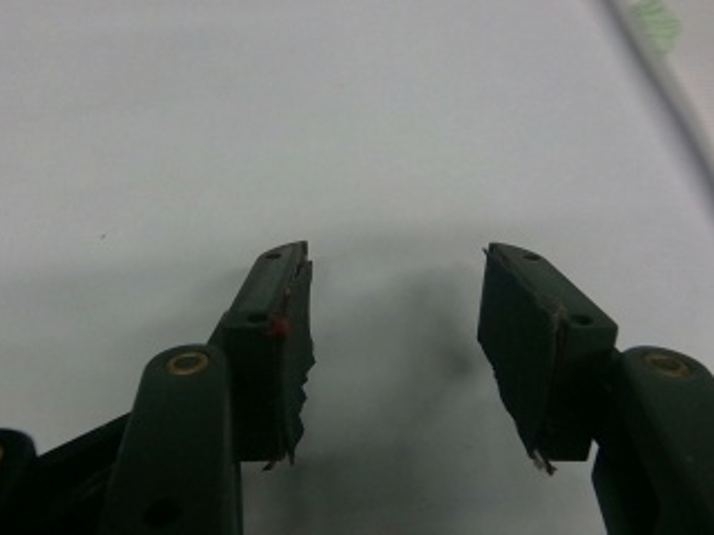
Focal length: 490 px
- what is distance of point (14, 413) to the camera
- 4.3 inches
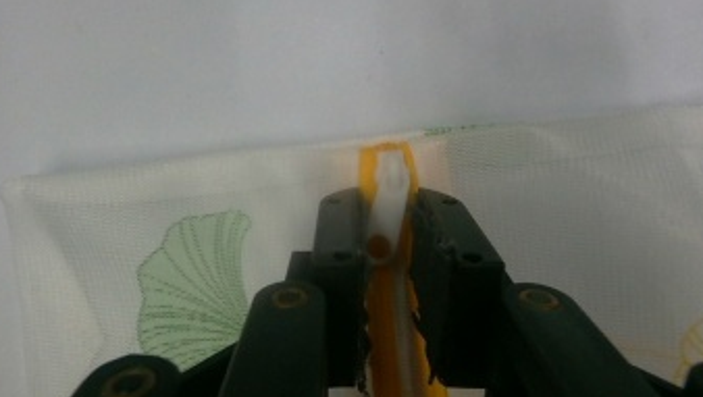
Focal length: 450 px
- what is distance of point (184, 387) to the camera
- 2.3 inches
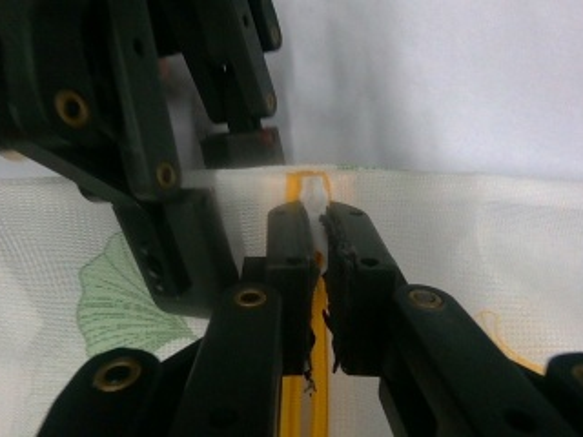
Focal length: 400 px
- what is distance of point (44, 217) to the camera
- 5.1 inches
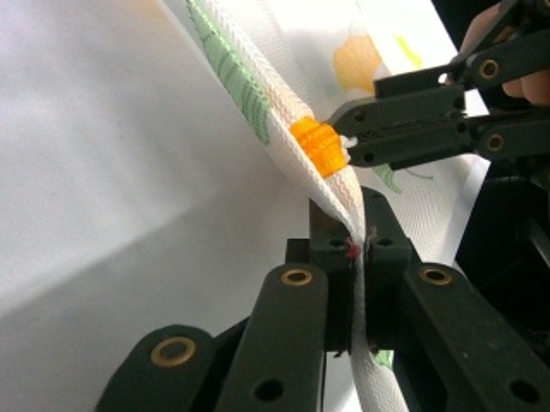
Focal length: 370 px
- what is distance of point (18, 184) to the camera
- 4.0 inches
